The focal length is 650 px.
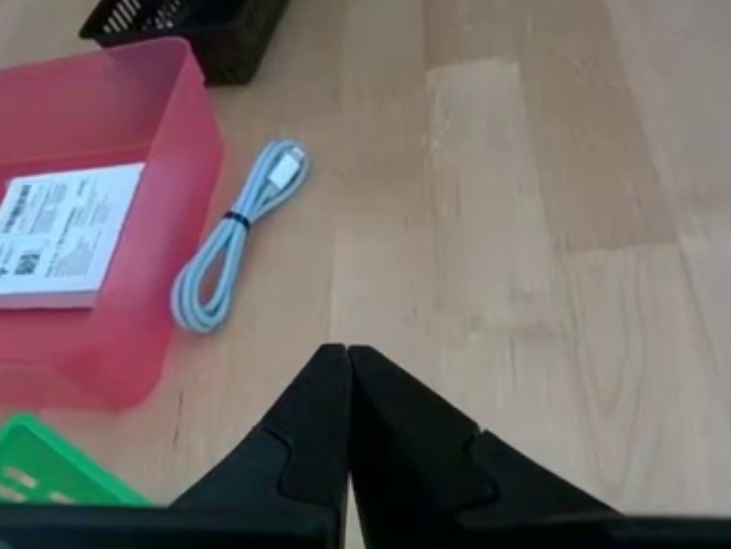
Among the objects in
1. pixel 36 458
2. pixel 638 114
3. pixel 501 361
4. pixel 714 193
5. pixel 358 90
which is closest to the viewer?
pixel 36 458

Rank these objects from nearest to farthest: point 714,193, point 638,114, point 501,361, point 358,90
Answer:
point 501,361, point 714,193, point 638,114, point 358,90

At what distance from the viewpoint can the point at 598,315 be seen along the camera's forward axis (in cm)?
26.2

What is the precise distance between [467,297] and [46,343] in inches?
8.14

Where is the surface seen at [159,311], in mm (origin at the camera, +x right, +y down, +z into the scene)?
(-93, 17, 281)

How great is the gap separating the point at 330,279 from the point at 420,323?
4.7 centimetres

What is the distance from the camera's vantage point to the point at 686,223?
278 millimetres

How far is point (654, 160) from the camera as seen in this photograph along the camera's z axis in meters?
0.298

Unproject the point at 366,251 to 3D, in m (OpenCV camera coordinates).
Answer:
(-0.001, -0.011, 0.302)

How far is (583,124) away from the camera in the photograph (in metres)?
0.317

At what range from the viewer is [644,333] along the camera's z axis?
0.837 ft

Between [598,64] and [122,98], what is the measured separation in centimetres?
25.2

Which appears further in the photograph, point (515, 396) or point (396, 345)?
point (396, 345)

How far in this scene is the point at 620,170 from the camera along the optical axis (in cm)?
29.8

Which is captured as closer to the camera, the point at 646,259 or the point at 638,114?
the point at 646,259

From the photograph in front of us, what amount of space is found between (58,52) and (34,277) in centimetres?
24.2

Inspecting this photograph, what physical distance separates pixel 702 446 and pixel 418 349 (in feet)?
0.330

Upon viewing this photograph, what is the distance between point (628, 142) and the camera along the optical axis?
30.6 centimetres

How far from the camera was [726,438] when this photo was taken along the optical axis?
0.230 m

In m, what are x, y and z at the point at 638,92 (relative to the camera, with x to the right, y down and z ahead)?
(0.126, -0.085, 0.321)

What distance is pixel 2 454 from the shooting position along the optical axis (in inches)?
8.53

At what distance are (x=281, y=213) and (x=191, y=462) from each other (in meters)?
0.130
